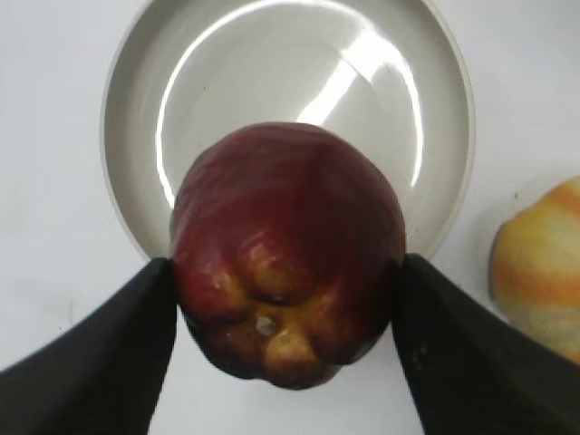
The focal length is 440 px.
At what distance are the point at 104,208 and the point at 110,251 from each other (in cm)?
2.8

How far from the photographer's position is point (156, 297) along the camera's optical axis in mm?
101

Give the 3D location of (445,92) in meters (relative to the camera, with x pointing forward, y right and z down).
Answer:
(0.218, 0.075, -0.053)

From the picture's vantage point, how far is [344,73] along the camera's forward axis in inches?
9.33

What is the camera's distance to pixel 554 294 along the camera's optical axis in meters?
0.197

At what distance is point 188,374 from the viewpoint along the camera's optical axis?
28.1cm

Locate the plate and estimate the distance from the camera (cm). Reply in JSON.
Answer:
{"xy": [127, 109], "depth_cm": 26.6}

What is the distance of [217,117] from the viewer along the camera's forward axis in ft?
0.822

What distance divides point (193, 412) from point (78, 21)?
0.257 m

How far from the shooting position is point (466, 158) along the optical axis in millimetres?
216

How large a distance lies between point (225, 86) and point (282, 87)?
3.3 centimetres

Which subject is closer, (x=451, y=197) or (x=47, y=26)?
(x=451, y=197)

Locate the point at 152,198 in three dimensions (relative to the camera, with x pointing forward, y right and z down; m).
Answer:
(0.269, -0.084, -0.001)

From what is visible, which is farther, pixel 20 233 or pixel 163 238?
pixel 20 233

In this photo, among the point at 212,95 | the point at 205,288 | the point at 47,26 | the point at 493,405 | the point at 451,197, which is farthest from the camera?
the point at 47,26

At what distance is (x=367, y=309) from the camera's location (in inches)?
4.16

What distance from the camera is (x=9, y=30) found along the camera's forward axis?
0.293m

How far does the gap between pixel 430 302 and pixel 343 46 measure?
0.571 ft

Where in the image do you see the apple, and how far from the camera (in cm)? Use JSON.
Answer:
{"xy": [287, 249], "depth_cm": 9.8}
